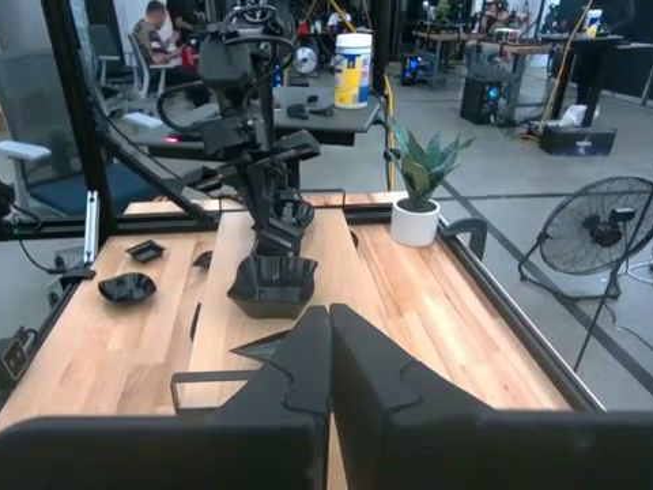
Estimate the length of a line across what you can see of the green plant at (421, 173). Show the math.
True size ≈ 14.5 cm
Edges: (412, 211), (429, 141)
Size in the image = sqrt((429 - 412)^2 + (211 - 141)^2) = 72 px
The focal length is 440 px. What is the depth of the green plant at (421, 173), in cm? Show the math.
Depth = focal length * true size / size in the image = 440 * 14.5 / 72 = 88.6 cm
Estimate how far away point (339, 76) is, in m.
1.35
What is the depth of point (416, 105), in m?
5.49
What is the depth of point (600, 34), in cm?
367.3
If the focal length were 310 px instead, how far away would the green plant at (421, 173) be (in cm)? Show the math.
Depth = focal length * true size / size in the image = 310 * 14.5 / 72 = 62.4 cm
